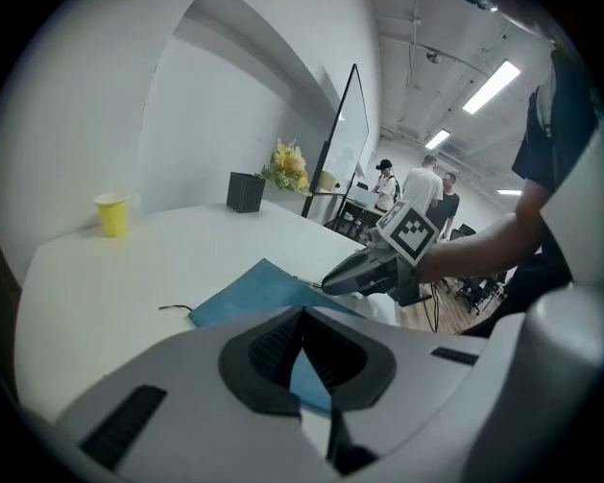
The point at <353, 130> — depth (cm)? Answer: 102.0 centimetres
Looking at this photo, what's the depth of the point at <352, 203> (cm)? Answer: 223.4 centimetres
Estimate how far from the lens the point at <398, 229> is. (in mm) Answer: 170 millimetres
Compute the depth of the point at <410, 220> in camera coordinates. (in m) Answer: 0.167 metres
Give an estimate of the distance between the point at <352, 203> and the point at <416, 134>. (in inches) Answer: 159.0 inches
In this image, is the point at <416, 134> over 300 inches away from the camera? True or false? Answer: false
